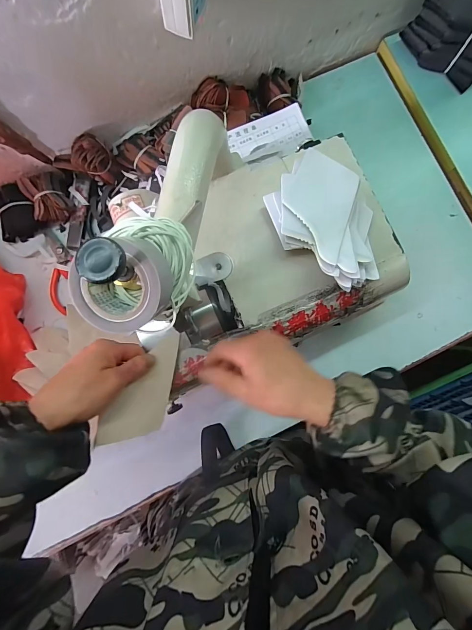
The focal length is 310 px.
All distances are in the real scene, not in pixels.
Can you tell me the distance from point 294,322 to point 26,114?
436 mm

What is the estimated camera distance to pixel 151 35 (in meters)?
0.357

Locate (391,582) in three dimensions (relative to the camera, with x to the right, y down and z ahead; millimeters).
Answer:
(97, 163, 200)

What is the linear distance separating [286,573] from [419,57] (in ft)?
2.491

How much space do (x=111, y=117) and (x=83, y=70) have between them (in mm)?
83

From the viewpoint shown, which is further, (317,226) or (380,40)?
(380,40)

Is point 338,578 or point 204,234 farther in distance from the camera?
point 204,234

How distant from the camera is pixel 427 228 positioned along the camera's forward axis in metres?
0.513

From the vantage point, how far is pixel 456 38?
0.442 meters

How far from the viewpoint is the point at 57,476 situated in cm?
27.3

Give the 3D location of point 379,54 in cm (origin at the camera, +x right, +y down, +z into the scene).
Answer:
(27.3, -49.4, 53.3)

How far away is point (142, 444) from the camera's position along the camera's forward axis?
1.761 feet

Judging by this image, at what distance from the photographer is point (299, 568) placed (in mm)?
254

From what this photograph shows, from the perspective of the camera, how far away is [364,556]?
219mm

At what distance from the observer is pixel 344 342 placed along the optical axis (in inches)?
20.01

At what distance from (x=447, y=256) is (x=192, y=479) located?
1.802ft

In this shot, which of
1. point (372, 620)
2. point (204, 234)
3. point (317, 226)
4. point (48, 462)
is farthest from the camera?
point (204, 234)

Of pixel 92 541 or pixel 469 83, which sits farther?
pixel 92 541

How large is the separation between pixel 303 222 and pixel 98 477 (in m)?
0.508

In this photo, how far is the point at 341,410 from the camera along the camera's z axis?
0.927 feet

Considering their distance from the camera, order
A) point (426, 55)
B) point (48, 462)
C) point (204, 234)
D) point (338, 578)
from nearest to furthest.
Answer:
point (338, 578) → point (48, 462) → point (204, 234) → point (426, 55)

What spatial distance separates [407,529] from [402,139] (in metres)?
0.578

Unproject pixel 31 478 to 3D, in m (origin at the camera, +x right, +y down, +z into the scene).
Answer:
(-0.156, 0.124, 0.261)
